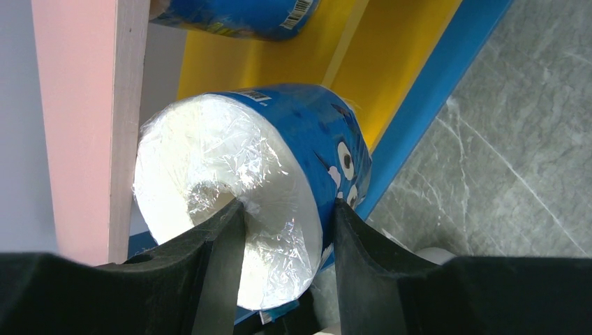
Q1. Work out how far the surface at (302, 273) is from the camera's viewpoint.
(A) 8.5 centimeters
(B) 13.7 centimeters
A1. (B) 13.7 centimeters

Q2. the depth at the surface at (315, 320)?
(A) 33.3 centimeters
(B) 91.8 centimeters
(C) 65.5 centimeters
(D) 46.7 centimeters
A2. (C) 65.5 centimeters

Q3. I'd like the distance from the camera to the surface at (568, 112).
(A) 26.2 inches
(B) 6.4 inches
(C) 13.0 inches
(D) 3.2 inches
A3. (C) 13.0 inches

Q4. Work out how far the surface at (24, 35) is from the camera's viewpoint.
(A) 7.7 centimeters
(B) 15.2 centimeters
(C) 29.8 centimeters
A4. (C) 29.8 centimeters

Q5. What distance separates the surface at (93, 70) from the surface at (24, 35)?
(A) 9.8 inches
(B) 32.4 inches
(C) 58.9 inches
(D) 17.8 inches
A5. (A) 9.8 inches

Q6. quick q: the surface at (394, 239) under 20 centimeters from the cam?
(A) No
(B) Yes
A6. (A) No

